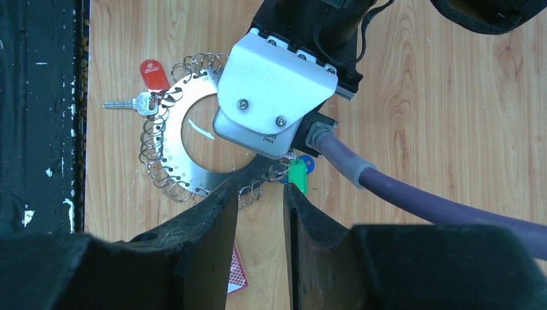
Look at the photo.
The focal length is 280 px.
To swap the red tag located at (x=153, y=73) and the green tag located at (x=297, y=174), which way should someone at the camera slide the red tag located at (x=153, y=73), right or left?
[A] left
[B] right

B

In a horizontally flipped copy of this image, which side of the red tag located at (x=153, y=73) would the green tag located at (x=297, y=174) be on, right or left?
[A] left
[B] right

A

